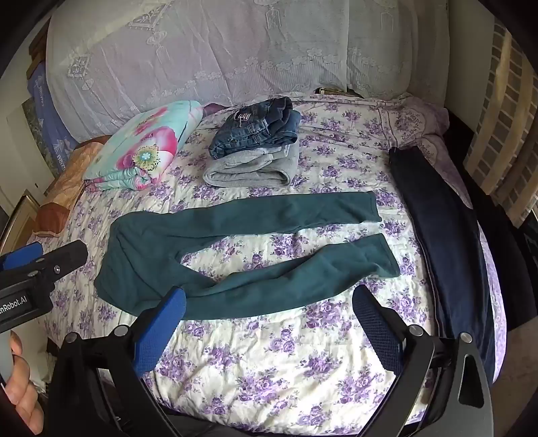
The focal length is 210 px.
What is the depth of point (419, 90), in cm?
48.4
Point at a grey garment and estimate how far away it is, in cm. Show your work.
Location: (273, 166)
Edges: (249, 149), (254, 186)
Size in the image = sqrt((254 - 249)^2 + (186 - 149)^2) = 37 px
Actual size: about 9.4 cm
Depth = focal length * actual size / size in the image = 210 * 9.4 / 37 = 53.4 cm
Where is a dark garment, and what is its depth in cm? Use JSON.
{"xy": [148, 244], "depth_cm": 43.7}
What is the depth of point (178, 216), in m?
0.484
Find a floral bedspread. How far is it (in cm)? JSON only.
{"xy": [301, 370], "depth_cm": 27.3}
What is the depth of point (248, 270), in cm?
37.6
